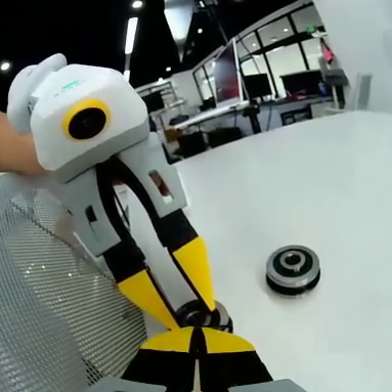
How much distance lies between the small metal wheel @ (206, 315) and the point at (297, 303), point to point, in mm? 66
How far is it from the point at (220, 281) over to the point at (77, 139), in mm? 153
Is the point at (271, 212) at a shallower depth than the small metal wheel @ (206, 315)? No.
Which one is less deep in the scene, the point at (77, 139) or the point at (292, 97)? point at (77, 139)
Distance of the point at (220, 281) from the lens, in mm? 172
